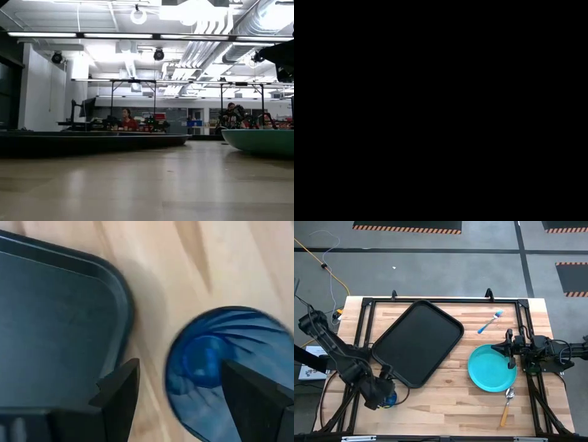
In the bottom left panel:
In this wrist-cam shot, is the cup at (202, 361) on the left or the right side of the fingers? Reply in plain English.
That's right.
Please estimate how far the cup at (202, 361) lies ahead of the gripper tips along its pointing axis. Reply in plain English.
11.2 centimeters forward.
